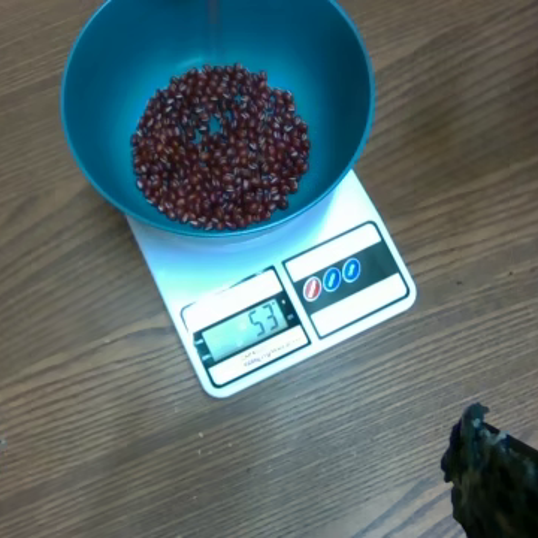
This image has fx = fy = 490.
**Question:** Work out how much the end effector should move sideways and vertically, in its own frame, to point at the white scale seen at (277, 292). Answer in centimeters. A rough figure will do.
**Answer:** right: 3, then down: 8

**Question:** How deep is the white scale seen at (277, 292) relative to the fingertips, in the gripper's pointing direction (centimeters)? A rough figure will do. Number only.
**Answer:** 20

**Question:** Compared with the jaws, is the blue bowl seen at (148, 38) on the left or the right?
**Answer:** left

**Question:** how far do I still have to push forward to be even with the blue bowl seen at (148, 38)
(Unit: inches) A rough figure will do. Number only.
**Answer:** 10

